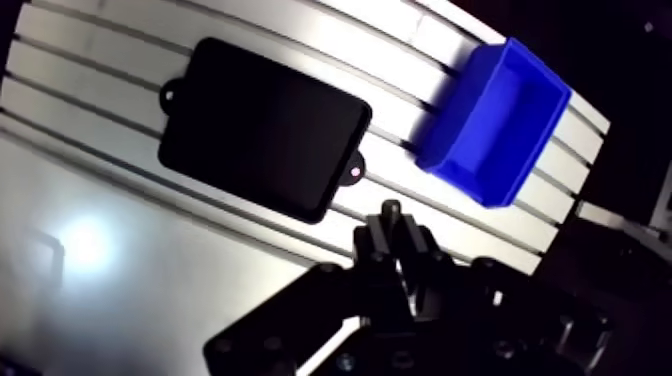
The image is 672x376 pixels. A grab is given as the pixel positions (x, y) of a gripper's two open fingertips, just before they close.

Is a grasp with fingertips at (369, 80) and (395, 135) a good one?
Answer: No

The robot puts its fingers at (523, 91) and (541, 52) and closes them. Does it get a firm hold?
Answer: Yes

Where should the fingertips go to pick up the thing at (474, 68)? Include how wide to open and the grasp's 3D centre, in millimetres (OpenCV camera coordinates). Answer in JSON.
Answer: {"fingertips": [[473, 37], [493, 91]], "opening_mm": 61, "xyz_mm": [170, -133, 361]}

